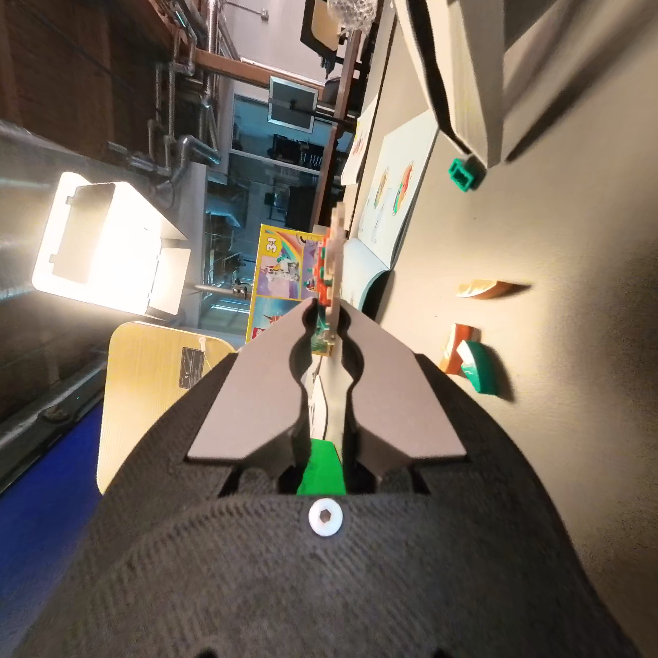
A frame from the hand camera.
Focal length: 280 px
sensor-to-surface at (342, 224) distance: 4.0 in
estimated depth of the surface at (347, 329): 4.4 in
measured depth of the surface at (529, 353): 4.0 in
camera-to-surface at (422, 409) distance: 3.0 in
camera distance the surface at (200, 87) minus the surface at (548, 436): 166.1 in
the surface at (356, 219) depth value: 17.3 in
